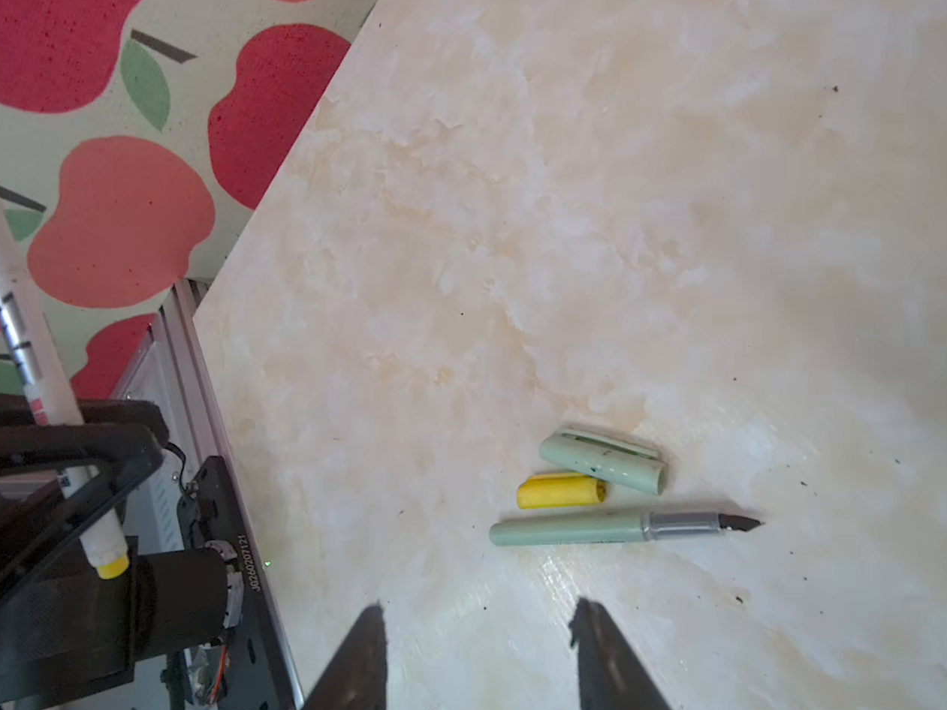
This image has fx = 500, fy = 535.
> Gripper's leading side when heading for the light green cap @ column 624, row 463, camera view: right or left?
right
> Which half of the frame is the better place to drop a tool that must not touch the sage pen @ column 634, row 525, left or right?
left
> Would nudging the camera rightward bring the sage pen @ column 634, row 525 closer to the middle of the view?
yes
